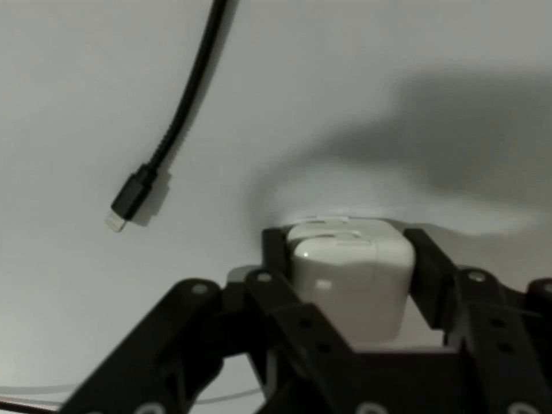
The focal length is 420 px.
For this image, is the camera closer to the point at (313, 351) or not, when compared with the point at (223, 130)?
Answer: yes
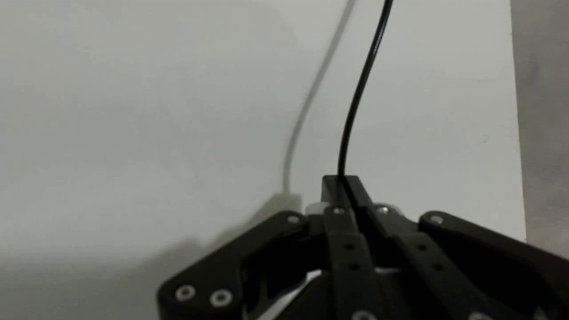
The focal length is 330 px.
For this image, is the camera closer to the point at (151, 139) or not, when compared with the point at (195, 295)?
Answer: no
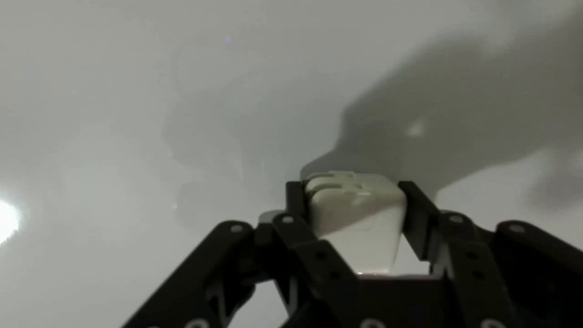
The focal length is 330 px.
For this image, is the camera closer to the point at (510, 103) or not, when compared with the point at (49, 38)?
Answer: no
